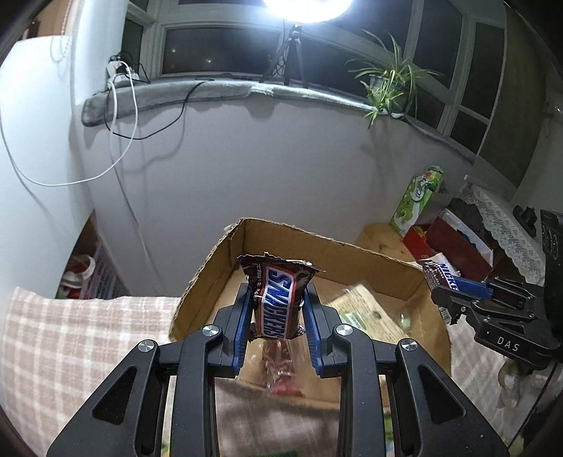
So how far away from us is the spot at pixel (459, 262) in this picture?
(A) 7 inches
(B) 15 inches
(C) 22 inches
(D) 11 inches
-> C
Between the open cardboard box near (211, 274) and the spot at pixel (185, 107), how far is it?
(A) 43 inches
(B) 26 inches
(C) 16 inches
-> C
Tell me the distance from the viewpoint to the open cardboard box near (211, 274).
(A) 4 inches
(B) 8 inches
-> B
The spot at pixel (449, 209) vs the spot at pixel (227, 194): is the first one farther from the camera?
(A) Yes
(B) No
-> A
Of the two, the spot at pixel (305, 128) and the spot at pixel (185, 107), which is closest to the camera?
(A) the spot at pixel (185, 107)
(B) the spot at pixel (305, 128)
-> A
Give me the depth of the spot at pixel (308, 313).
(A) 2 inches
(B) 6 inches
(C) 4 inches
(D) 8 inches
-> C
